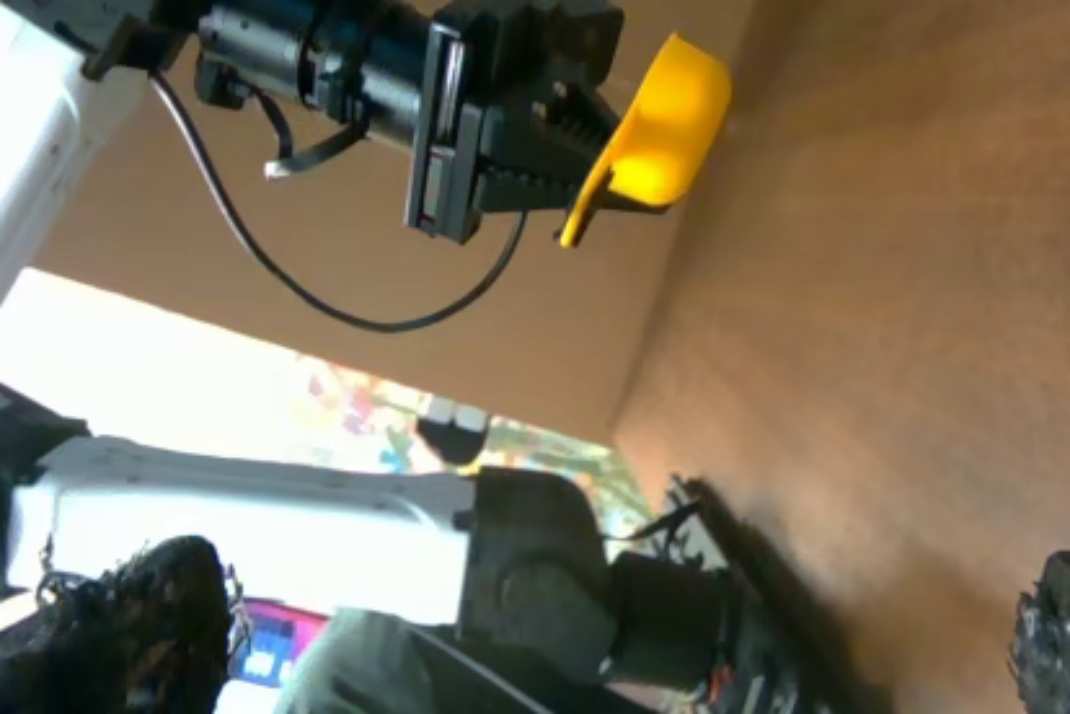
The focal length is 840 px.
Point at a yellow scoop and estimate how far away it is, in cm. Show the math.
Pixel: (652, 159)
Edge pixels: (613, 137), (692, 182)
Span in the image = sqrt((692 - 613)^2 + (182 - 137)^2) = 91 px
Real span: about 3.6 cm
Distance from the camera = focal length * real span / span in the image = 840 * 3.6 / 91 = 33.2 cm
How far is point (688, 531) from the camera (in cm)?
52.9
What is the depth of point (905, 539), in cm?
35.4
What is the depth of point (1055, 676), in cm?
9.0
